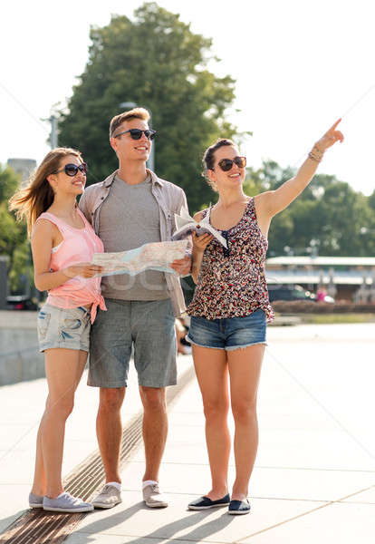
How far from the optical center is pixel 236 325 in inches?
151

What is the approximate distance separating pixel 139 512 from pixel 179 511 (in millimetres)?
216

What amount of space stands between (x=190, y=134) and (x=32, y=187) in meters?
24.0

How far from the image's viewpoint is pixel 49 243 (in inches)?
151

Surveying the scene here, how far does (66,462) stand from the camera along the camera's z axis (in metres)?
4.93

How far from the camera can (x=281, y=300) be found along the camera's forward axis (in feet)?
130

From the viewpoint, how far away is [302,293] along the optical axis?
4259 cm

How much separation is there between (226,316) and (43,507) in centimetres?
140

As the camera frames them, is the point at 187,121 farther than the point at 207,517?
Yes

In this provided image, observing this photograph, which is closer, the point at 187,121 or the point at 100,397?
the point at 100,397

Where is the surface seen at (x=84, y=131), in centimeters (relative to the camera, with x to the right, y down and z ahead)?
(-384, -526, 2705)

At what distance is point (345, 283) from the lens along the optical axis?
218ft

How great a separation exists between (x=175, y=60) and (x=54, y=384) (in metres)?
27.4

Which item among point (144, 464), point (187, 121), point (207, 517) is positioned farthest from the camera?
point (187, 121)

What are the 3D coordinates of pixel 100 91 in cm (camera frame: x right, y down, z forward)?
(-341, -705, 2827)

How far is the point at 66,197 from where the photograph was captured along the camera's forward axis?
403cm

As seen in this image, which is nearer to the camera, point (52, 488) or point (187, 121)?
point (52, 488)

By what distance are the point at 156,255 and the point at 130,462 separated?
1.88 meters

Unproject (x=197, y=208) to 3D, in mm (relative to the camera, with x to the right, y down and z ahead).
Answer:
(386, -2369, 26875)

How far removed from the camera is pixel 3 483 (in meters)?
4.38

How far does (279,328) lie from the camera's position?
24.5 metres

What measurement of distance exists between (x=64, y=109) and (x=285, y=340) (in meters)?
15.5

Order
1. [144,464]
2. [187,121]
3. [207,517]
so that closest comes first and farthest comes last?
[207,517]
[144,464]
[187,121]
